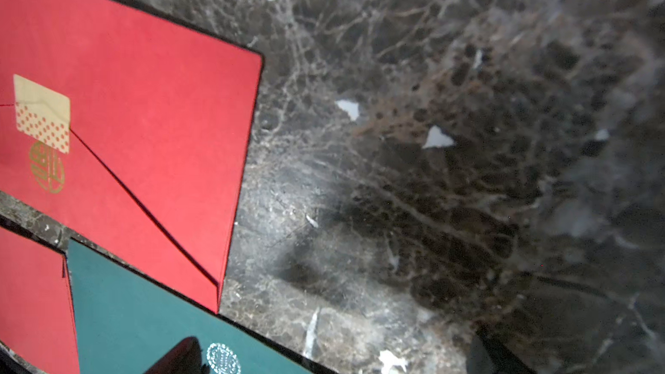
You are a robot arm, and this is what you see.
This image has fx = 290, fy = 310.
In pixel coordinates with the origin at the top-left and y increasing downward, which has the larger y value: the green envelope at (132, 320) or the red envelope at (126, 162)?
The green envelope

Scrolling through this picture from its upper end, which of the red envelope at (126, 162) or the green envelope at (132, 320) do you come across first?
The red envelope

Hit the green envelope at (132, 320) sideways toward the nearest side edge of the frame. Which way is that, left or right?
Left

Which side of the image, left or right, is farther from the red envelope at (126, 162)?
Right

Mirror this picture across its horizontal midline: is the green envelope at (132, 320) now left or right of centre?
Left

